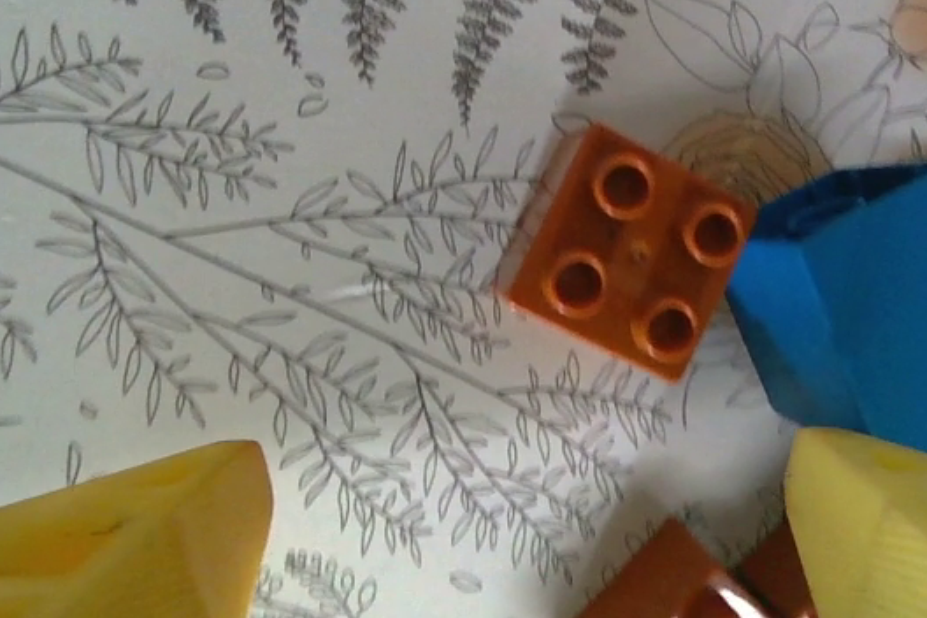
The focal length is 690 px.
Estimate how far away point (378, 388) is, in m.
0.119
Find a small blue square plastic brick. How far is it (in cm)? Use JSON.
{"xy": [873, 297], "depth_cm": 10.1}
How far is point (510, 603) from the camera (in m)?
0.124
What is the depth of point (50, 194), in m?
0.110
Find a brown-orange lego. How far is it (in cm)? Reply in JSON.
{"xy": [624, 251], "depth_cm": 10.6}
